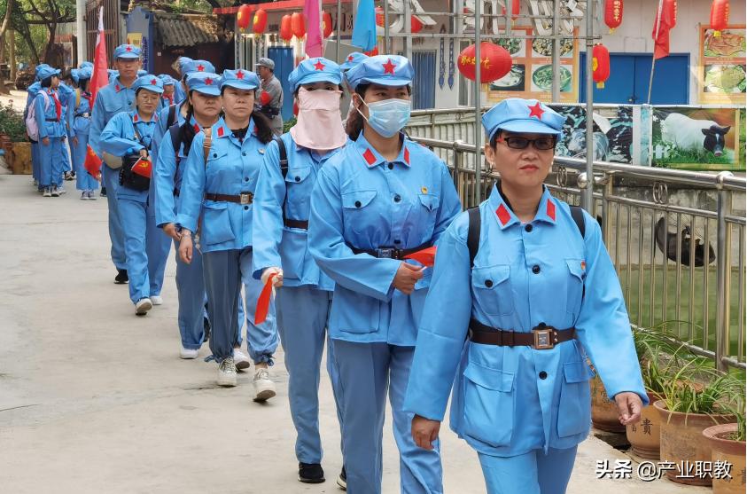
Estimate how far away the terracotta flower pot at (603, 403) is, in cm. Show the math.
Edge pixels: (594, 376), (620, 433)
Actual size ≈ 35.0 cm
Apparent size = √((620 − 594)² + (433 − 376)²) = 63 px
Focal length ≈ 1250 px
Depth = focal length × actual size ÷ apparent size = 1250 × 35.0 ÷ 63 = 694.4 cm
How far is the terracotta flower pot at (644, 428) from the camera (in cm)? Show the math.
Edge pixels: (649, 392), (649, 460)
Actual size ≈ 34.7 cm
Apparent size = 460 − 392 = 68 px
Depth = focal length × actual size ÷ apparent size = 1250 × 34.7 ÷ 68 = 637.9 cm
